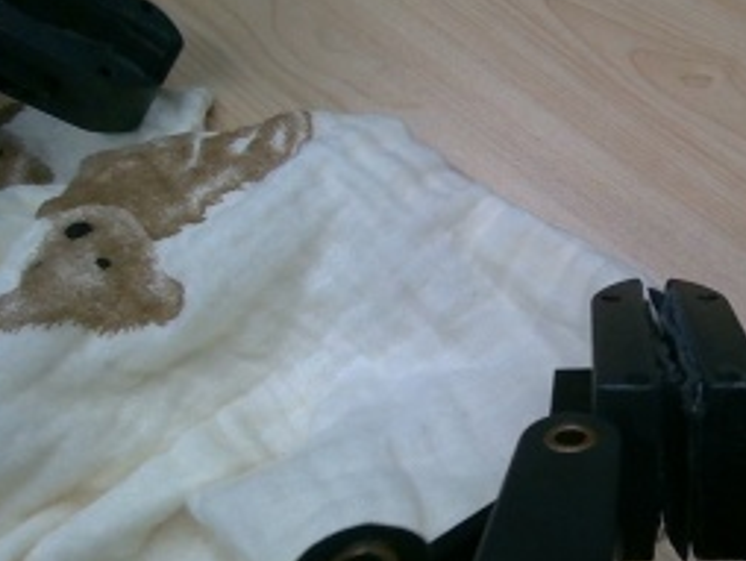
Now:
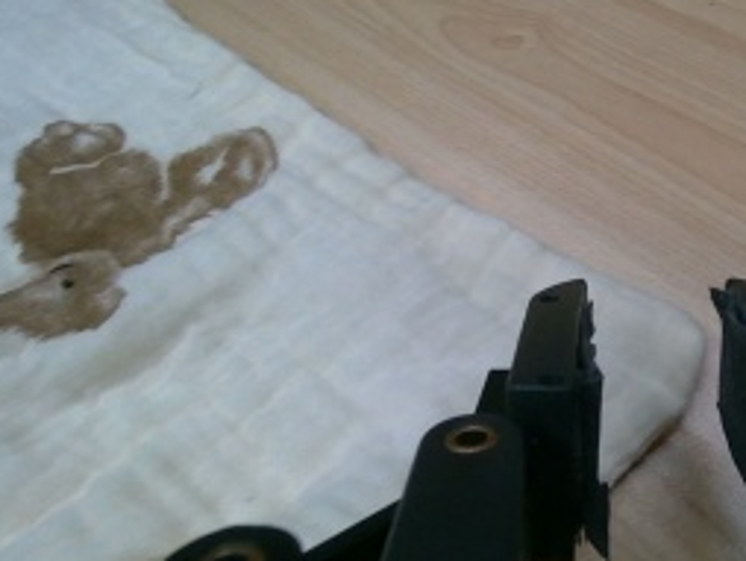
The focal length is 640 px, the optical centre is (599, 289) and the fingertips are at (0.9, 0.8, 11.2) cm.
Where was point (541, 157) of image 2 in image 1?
[738, 204]
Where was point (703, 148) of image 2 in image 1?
out of view
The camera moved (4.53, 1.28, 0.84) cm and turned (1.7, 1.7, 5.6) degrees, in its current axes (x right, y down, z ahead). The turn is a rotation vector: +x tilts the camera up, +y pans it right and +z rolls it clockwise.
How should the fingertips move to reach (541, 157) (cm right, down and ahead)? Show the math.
In image 1: (738, 204)
Lens distortion: small
Corrected for the turn = (738, 204) rotated by (-1.7, -1.7, -5.6) degrees = (710, 212)
Parallax in x = 710 - 541 = 169 px
Pixels from centre = 710 - 599 = 111 px
Depth = (focal length · move right - pixels from centre · move ahead) / parallax = (640 · 4.53 - 111 · 0.84) / 169 = (2899.2 - 93.24) / 169 = 2805.96 / 169 = 16.6 cm
Right of the camera = (x - centre x) · depth / focal length = (541 - 599) · 16.6 / 640 = -1.5 cm
Down from the camera = (y - centre y) · depth / focal length = (157 - 289) · 16.6 / 640 = -3.4 cm
Offset = (right, down, depth) - fingertips = (-1.5, -3.4, 16.6) - (0.9, 0.8, 11.2) = (-2.4, -4.2, 5.4) cm
Is that point where the fingertips would close? no
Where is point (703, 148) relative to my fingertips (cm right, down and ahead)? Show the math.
In image 1: out of view, so can't triangulate
Depth ≈ 16.9 cm
Right of the camera = (x - centre x) · depth / focal length = (703 - 599) · 16.9 / 640 = 2.7 cm
Down from the camera = (y - centre y) · depth / focal length = (148 - 289) · 16.9 / 640 = -3.7 cm
Offset = (right, down, depth) - fingertips = (2.7, -3.7, 16.9) - (0.9, 0.8, 11.2) = (1.8, -4.5, 5.7) cm
Is that point where the fingertips would close? no
